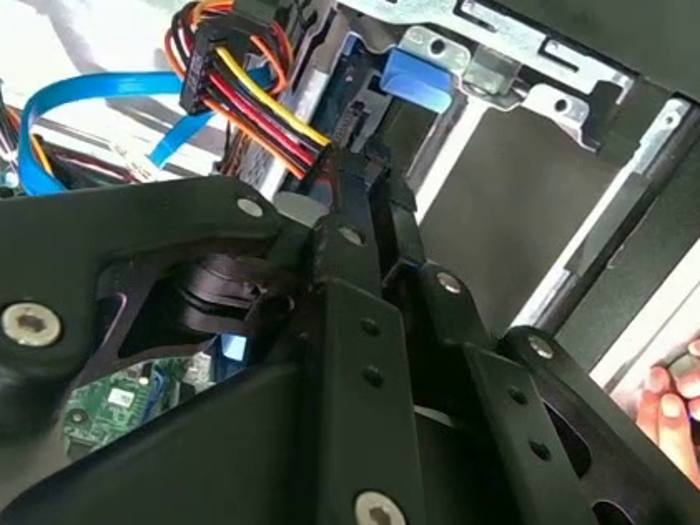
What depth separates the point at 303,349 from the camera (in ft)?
0.308

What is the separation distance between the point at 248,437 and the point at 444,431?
0.032 m

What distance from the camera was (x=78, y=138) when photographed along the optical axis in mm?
315

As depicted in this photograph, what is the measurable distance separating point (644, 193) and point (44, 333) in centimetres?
14.9

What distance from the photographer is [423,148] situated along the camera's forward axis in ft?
0.574

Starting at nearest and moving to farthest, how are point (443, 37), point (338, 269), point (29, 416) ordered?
point (29, 416) → point (338, 269) → point (443, 37)

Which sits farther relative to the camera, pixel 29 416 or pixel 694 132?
pixel 694 132

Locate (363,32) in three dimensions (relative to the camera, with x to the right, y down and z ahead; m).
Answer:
(0.003, -0.057, 0.161)

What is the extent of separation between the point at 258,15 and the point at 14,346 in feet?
0.306

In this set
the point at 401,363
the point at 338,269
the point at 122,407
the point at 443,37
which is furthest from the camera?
the point at 122,407

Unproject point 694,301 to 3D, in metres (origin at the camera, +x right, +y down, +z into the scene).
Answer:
(0.215, 0.024, 0.423)

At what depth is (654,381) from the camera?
1.456 ft

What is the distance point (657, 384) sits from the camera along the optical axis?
44.2 centimetres

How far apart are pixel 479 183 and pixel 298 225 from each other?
0.171 meters

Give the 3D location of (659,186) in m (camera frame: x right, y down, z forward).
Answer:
(0.077, -0.019, 0.167)

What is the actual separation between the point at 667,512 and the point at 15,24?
0.307m

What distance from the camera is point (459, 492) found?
0.086m

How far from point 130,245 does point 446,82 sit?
9.6 cm

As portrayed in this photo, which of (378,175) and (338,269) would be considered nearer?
(338,269)

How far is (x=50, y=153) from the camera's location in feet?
1.007

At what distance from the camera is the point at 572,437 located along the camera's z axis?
0.113m

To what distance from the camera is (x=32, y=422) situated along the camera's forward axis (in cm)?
7.0

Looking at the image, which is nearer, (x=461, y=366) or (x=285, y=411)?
(x=285, y=411)
